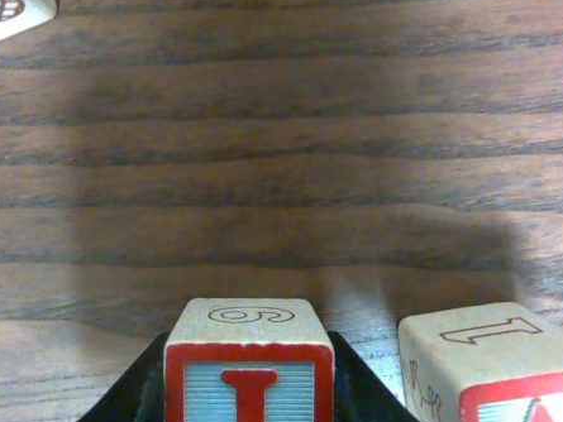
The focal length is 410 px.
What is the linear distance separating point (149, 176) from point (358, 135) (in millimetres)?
49

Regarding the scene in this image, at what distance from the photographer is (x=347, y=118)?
0.314 ft

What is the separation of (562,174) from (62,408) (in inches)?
5.33

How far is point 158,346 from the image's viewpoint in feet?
0.27

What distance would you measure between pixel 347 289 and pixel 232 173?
0.04m

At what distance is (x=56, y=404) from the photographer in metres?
0.10

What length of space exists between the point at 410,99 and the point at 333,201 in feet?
0.10

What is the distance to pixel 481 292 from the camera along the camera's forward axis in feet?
0.34

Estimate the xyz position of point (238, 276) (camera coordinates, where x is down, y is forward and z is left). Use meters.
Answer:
(0.016, 0.099, 0.011)

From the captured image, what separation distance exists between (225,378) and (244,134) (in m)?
0.05

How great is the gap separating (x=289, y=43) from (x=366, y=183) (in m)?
0.04

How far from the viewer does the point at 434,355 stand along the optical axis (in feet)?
0.28

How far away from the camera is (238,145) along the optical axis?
3.71 inches

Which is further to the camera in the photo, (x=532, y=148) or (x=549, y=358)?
(x=532, y=148)

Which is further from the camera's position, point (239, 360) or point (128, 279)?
point (128, 279)

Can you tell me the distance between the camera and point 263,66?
9.2 cm

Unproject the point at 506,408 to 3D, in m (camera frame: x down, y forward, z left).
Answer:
(0.035, 0.075, -0.039)

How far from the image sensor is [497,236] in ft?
0.34

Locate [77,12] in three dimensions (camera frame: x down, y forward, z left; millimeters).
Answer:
(-44, 87, 45)

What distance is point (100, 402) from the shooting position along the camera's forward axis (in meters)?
0.06

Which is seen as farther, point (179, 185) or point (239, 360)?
point (179, 185)
